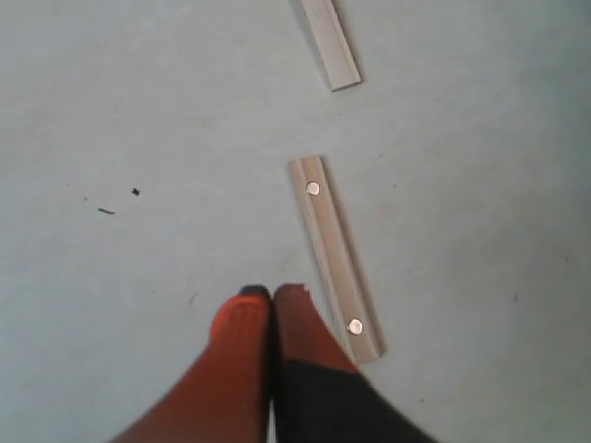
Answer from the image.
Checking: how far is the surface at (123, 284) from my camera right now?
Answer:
0.284 m.
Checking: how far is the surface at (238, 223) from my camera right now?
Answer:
0.301 m.
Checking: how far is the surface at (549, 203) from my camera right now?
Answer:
0.336 m.
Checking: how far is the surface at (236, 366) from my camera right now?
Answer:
0.085 m.
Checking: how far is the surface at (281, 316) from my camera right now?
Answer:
0.101 m.
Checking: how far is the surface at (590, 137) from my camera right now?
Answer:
0.348 m.
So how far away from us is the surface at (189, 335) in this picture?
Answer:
0.287 m.
